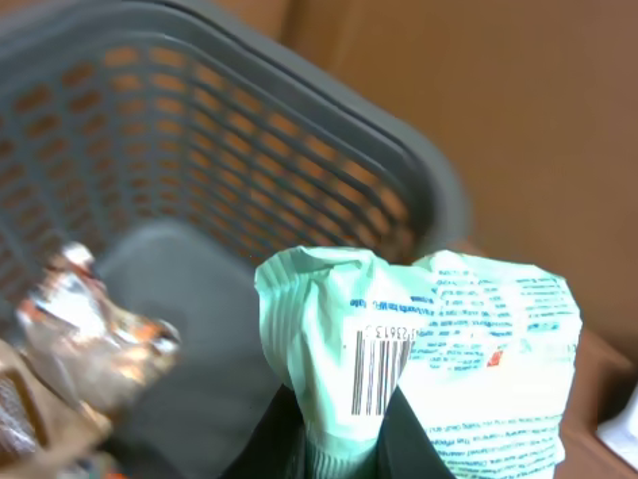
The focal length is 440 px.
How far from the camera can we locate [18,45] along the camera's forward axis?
0.266 meters

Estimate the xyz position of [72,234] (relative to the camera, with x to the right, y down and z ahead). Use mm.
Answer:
(-217, -4, 397)

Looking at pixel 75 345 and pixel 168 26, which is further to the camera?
pixel 75 345

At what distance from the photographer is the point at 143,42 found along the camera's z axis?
0.326m

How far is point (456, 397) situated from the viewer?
93mm

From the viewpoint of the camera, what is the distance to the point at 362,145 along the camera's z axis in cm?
31.5

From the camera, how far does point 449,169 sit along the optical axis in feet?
0.956

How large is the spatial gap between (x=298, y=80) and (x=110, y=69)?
0.453 ft

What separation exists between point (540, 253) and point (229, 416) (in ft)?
1.551

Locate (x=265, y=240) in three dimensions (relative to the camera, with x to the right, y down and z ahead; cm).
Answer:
(-5.3, 0.1, 44.7)

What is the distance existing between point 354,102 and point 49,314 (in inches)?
11.39

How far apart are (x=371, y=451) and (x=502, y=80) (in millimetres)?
543

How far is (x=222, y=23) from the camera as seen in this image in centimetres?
31.6

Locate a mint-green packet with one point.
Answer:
(472, 351)

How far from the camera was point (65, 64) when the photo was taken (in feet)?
0.974

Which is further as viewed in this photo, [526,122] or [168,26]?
[526,122]

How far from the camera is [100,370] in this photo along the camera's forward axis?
1.215 feet

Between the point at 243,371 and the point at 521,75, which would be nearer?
the point at 243,371
